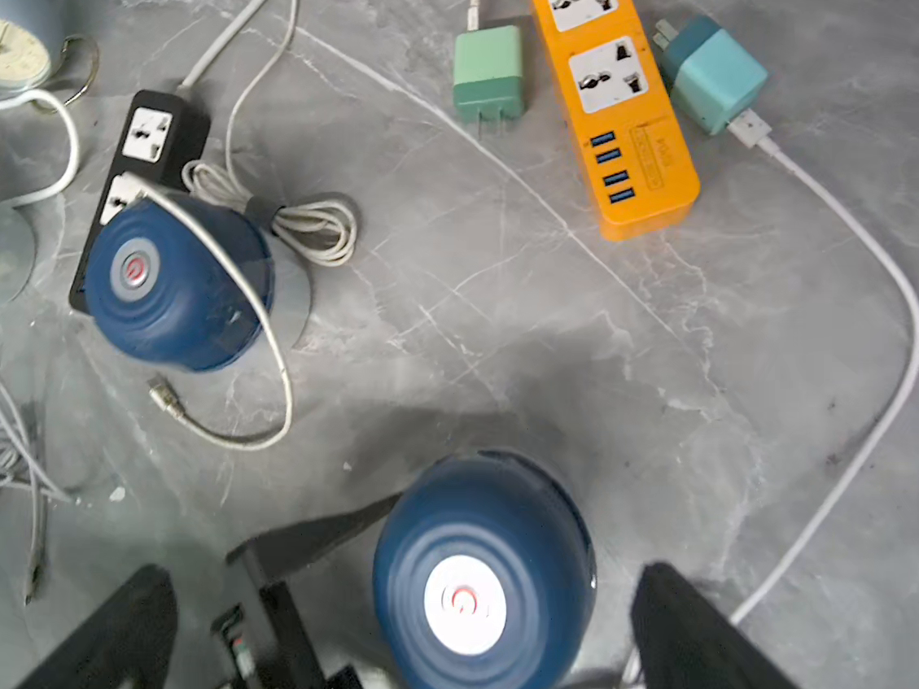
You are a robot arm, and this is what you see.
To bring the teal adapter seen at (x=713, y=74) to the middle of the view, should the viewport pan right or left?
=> Right.
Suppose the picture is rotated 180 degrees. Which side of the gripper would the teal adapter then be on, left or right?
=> Left.
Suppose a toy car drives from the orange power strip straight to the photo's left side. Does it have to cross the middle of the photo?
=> Yes.
